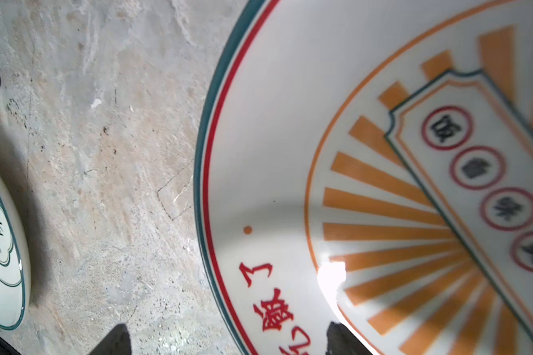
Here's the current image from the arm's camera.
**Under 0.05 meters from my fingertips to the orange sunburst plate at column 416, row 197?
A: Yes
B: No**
B

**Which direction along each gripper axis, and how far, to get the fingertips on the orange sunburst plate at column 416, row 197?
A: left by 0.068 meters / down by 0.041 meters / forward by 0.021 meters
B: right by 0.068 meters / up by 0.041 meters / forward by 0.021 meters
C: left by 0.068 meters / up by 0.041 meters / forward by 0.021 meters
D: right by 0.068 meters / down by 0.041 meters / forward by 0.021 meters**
B

